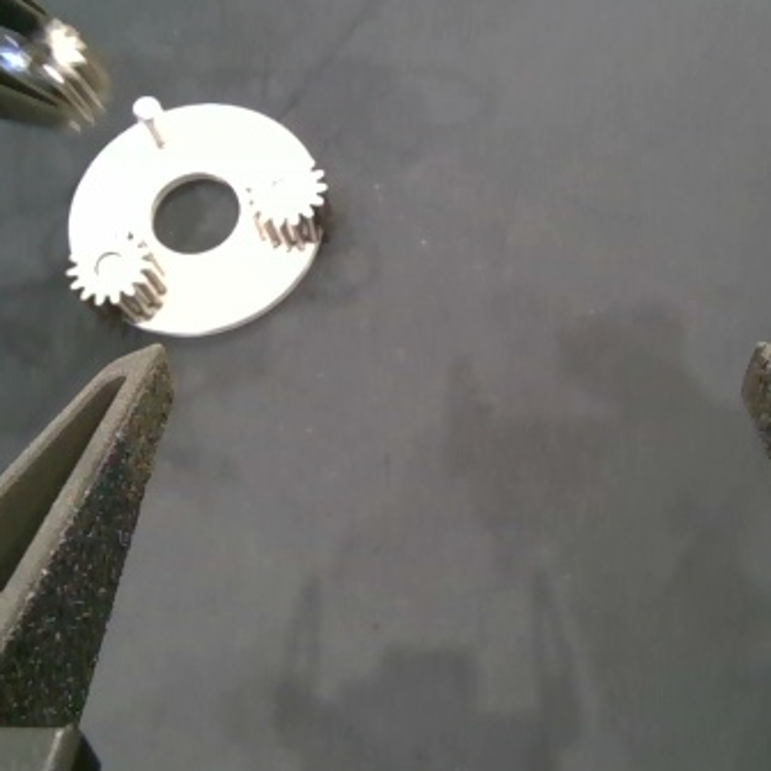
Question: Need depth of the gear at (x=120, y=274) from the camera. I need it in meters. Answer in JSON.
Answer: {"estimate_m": 0.36}

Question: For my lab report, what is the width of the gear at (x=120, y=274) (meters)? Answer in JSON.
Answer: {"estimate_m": 0.04}

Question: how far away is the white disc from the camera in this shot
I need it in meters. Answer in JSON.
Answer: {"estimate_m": 0.41}

